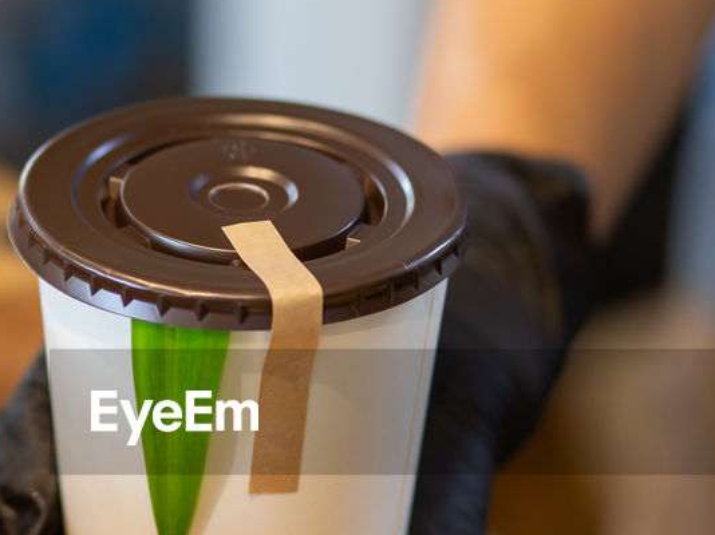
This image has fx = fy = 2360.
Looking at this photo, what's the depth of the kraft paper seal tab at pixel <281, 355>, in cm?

43.0 cm.

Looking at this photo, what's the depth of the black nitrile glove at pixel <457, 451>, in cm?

51.8 cm.

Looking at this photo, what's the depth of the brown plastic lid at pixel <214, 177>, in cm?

46.6 cm.

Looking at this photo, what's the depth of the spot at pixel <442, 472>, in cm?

51.4 cm.

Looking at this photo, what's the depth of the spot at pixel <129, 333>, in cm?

43.7 cm.

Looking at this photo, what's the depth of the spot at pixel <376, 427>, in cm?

45.9 cm.

